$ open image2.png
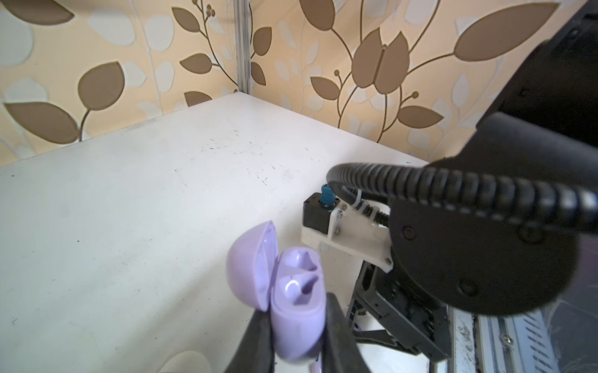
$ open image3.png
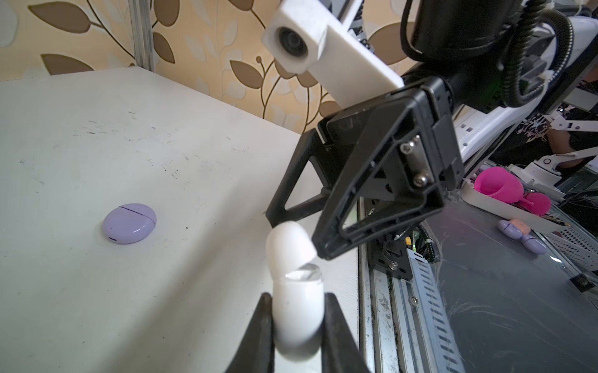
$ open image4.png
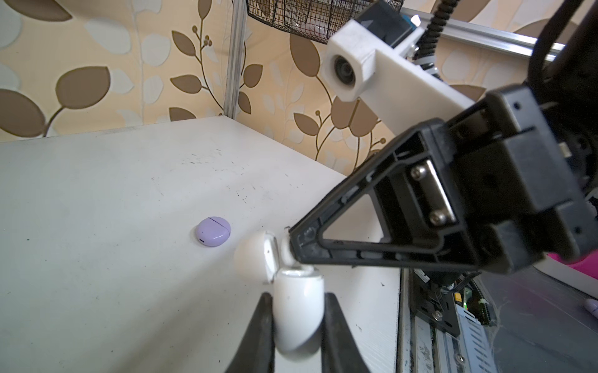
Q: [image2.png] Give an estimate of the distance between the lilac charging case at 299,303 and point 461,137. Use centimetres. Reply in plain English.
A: Straight-line distance, the lilac charging case at 299,303 to point 461,137: 65.9 centimetres.
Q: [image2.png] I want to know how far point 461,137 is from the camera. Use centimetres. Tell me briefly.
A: Point 461,137 appears at a camera distance of 55.0 centimetres.
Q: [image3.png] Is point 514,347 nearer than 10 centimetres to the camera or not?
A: no
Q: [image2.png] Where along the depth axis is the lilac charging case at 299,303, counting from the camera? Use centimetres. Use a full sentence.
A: The range from the camera to the lilac charging case at 299,303 is 7.6 centimetres.
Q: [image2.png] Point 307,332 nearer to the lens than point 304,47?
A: yes
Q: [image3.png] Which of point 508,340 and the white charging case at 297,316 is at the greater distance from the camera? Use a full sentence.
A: Checking point 508,340 against the white charging case at 297,316, the farther from the camera turns out to be point 508,340.
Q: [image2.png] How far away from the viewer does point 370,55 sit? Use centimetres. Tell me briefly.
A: In camera coordinates, point 370,55 has a depth of 57.1 centimetres.
